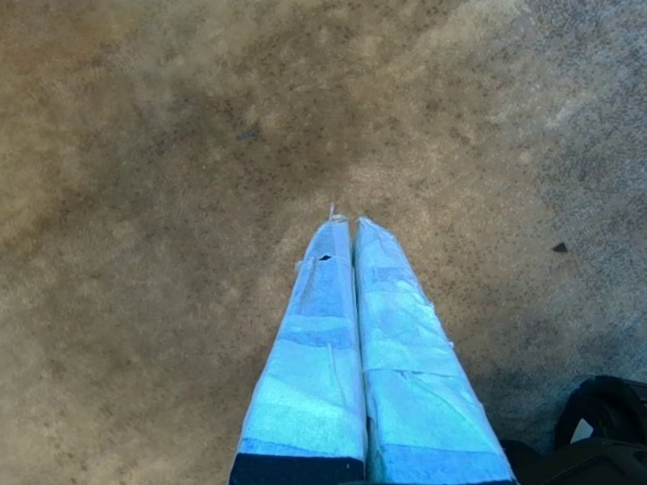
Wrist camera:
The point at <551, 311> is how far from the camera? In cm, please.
I'd say 52.9 cm.
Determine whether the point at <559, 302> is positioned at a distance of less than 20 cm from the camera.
no
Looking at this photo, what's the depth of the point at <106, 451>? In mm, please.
536 mm, roughly.
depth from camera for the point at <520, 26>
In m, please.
0.475 m from the camera.
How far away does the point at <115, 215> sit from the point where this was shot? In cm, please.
That's 48.8 cm.
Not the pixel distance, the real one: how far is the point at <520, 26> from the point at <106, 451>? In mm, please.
~574 mm
